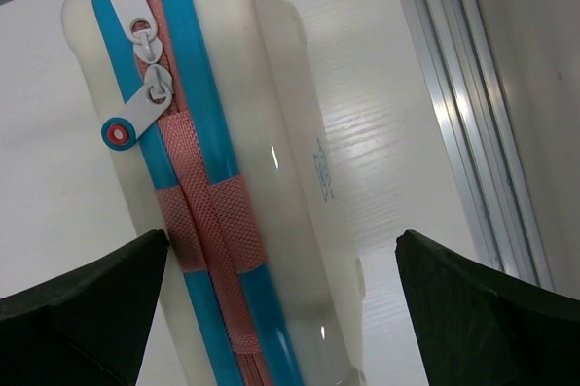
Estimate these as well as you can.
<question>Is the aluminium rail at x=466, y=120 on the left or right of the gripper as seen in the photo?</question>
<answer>right</answer>
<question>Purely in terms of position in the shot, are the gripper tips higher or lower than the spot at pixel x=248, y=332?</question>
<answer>higher</answer>
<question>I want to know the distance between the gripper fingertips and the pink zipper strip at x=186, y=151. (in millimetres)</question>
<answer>49</answer>
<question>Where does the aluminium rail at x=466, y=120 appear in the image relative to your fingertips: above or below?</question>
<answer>above</answer>
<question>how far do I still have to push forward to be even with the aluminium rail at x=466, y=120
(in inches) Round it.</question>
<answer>5</answer>
